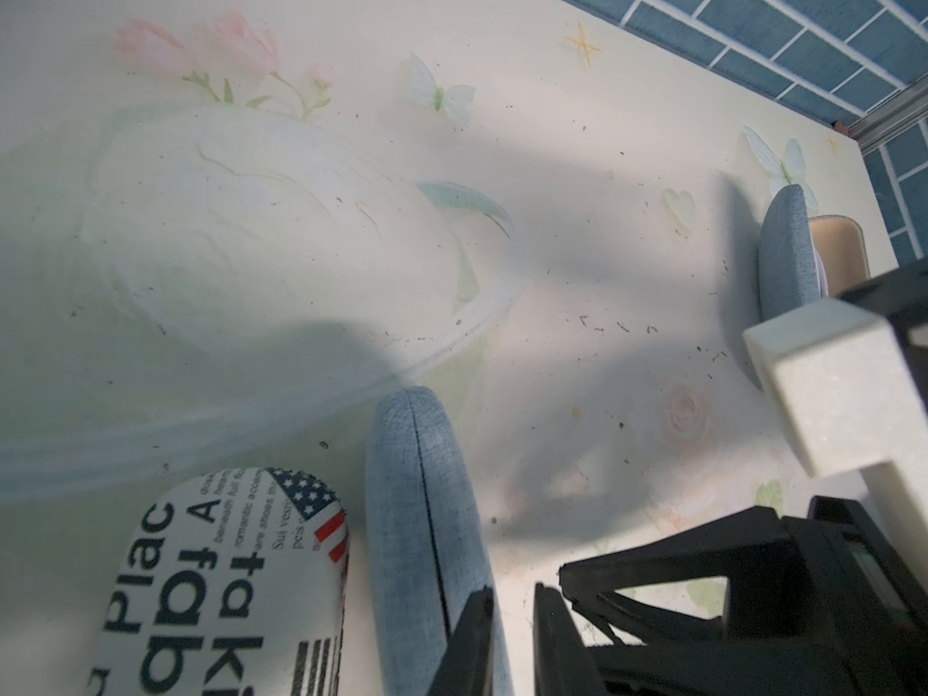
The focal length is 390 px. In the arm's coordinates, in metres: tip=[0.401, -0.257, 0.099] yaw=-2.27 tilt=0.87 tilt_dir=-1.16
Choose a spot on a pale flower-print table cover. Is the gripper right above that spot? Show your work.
Pale flower-print table cover: pixel (523, 286)
Going straight down, the gripper lands at: (452, 562)
Error right in the picture: about 0.049 m
Error up in the picture: about 0.127 m
Picture right, in the arm's axes = (cos(yaw), sin(yaw)) = (cos(-2.27), sin(-2.27)) = (-0.644, -0.765)
Picture up, in the arm's axes = (-sin(yaw), cos(yaw)) = (0.765, -0.644)
Move = error right * picture right + error up * picture up = 0.049 * (-0.644, -0.765) + 0.127 * (0.765, -0.644) = (0.066, -0.119) m
Goal = tip + move = (0.401, -0.257) + (0.066, -0.119) = (0.467, -0.376) m
Length of the move = sqrt(0.066^2 + (-0.119)^2) = 0.136 m
Lined up (within 0.02 m)? 0.136 >= 0.02, so no
